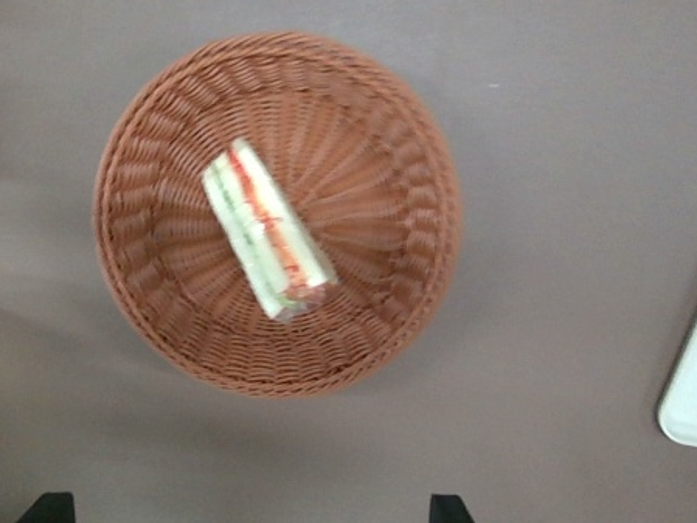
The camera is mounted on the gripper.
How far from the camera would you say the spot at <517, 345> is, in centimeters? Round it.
The spot at <517, 345> sits about 58 centimeters away.

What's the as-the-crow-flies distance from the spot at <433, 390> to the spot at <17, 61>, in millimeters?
approx 470 millimeters

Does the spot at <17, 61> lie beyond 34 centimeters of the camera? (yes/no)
Yes.

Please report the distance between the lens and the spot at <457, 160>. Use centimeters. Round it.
Maybe 53 centimeters.

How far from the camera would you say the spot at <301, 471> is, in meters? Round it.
I'd say 0.60 meters.

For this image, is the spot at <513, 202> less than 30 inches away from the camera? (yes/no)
Yes.

